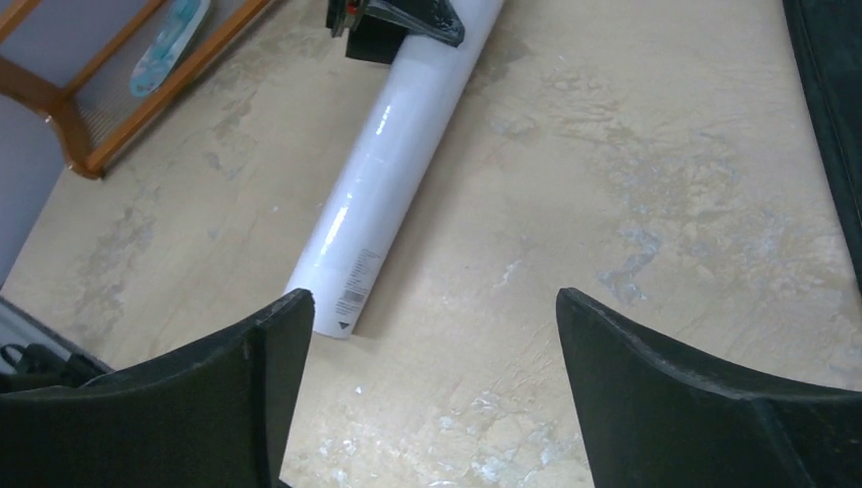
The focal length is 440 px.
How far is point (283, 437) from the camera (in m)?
0.12
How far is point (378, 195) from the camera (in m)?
0.36
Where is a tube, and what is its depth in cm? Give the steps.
Pixel: (386, 193)
Endpoints: (356, 141), (424, 172)
Size in the image = sqrt((424 - 356)^2 + (172 - 141)^2) = 75 px
True size ≈ 6.3 cm
Distance from the camera = focal length * true size / size in the image = 440 * 6.3 / 75 = 37.0 cm
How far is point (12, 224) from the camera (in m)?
0.63
